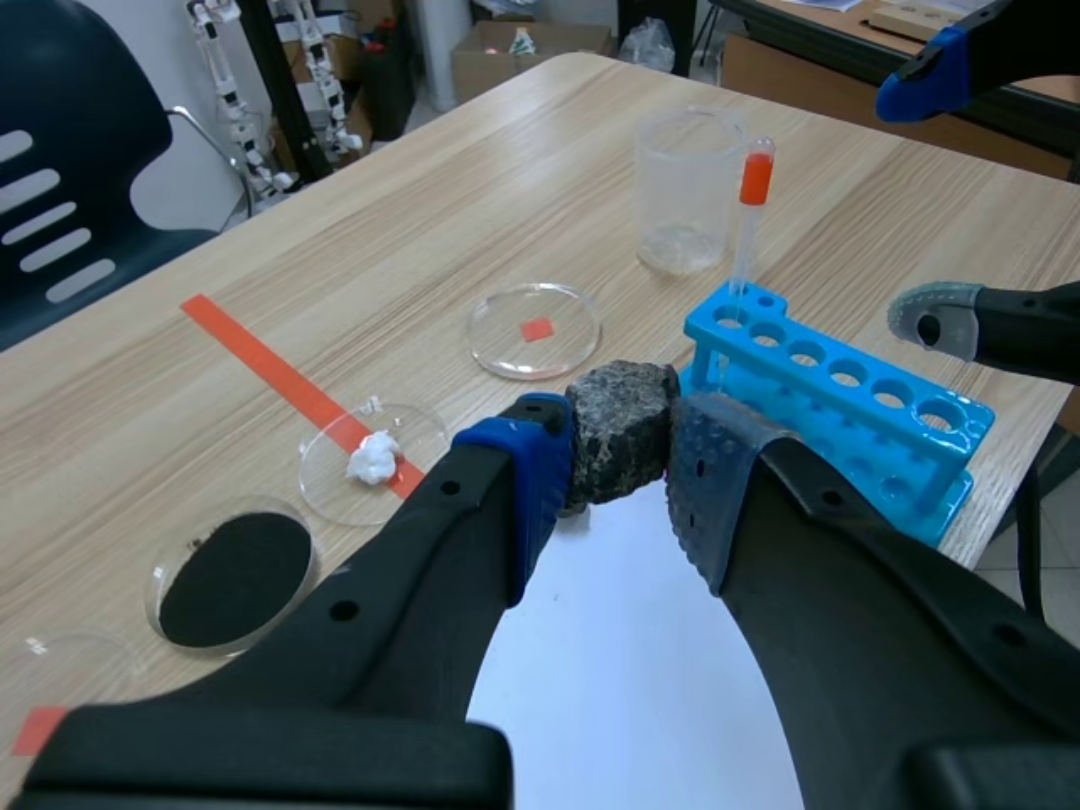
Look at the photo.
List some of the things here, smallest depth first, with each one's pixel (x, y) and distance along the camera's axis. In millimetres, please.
1. blue test tube rack: [905, 441]; 302 mm
2. white paper sheet: [616, 680]; 305 mm
3. orange tape strip: [39, 723]; 310 mm
4. clear petri dish: [46, 675]; 326 mm
5. black powder: [237, 579]; 351 mm
6. clear petri dish: [223, 579]; 351 mm
7. white cotton ball: [375, 461]; 384 mm
8. clear petri dish: [422, 439]; 408 mm
9. clear plastic beaker: [689, 162]; 421 mm
10. orange tape strip: [296, 388]; 445 mm
11. clear petri dish: [530, 331]; 464 mm
12. dark blue chair: [80, 117]; 921 mm
13. cardboard box: [341, 32]; 2093 mm
14. cardboard box: [481, 63]; 2143 mm

